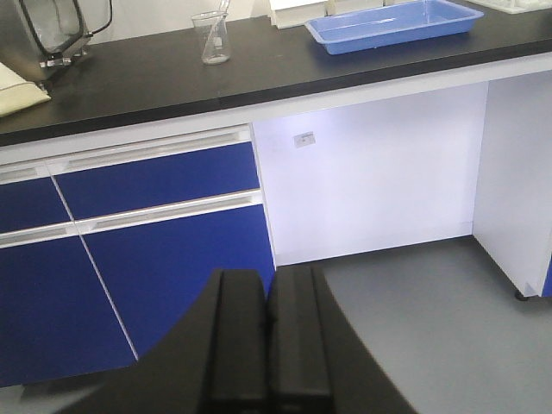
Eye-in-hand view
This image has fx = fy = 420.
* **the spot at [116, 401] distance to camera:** 0.063 m
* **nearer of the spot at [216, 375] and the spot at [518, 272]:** The spot at [216, 375]
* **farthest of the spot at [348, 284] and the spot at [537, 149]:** The spot at [348, 284]
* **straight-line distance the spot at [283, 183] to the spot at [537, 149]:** 0.649 m
